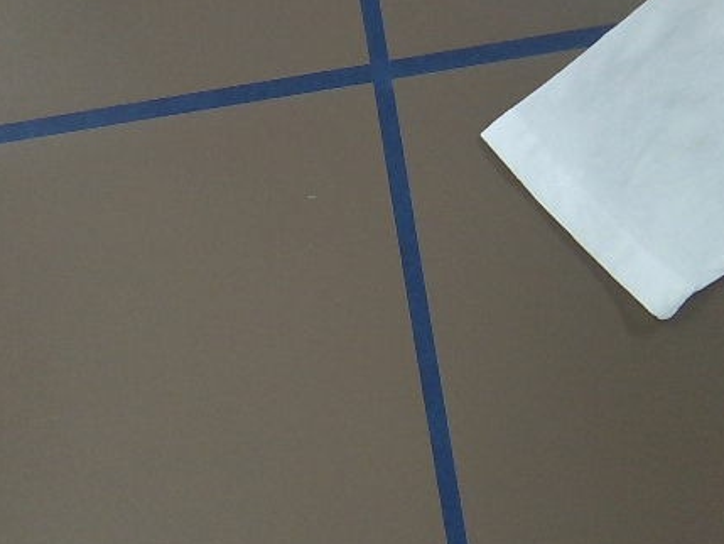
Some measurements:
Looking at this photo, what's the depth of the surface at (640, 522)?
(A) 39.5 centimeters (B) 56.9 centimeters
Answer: A
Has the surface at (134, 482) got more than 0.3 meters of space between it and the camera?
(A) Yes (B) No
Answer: A
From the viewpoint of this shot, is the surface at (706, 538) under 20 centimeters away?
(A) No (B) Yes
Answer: A
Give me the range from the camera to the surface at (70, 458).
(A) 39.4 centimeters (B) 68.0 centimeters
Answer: A
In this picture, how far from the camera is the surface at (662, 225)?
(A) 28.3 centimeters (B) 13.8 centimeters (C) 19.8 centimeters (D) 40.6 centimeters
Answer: D
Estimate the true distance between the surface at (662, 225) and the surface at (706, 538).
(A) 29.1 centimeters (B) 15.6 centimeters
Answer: B
